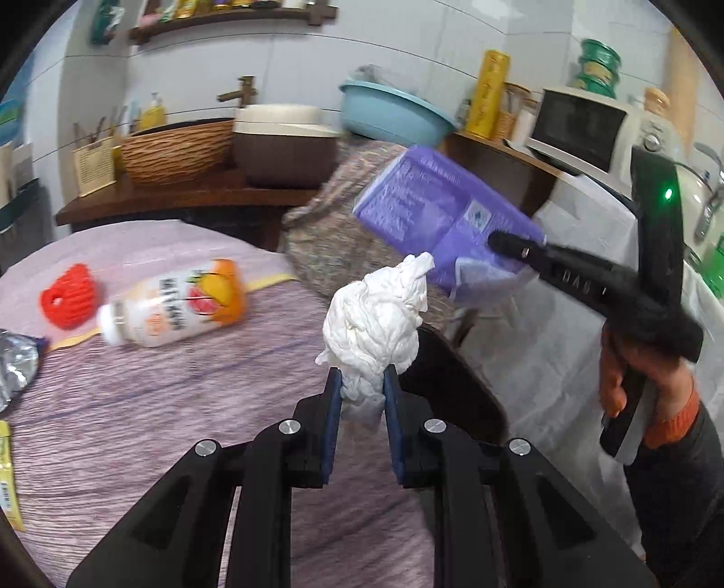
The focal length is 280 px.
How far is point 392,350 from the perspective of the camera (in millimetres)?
112

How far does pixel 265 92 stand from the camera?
703 millimetres

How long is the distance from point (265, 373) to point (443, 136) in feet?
2.371

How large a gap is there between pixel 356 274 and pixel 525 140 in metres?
0.668

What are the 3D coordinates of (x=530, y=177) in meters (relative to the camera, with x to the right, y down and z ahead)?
(0.541, -0.410, 0.719)

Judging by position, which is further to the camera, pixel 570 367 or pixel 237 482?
pixel 570 367

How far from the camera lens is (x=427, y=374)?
0.544 meters

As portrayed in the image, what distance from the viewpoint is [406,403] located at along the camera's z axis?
89mm

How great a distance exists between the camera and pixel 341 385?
0.108 meters

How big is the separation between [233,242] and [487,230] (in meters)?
0.322

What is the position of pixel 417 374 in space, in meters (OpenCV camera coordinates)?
(0.115, 0.151, 0.570)

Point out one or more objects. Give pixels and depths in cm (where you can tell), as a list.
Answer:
- yellow sachet [7, 480]
- red foam net [70, 296]
- dark bin [453, 385]: 48.8 cm
- crumpled white tissue [376, 324]: 11.3 cm
- white-draped counter [566, 317]: 43.5 cm
- silver wrapper [16, 367]

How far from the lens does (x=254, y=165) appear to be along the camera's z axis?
1.608ft

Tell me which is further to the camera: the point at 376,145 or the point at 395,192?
the point at 376,145

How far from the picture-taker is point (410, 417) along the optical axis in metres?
0.083

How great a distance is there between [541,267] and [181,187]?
0.674 m

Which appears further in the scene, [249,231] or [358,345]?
[249,231]

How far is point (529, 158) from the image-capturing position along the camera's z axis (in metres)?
0.544
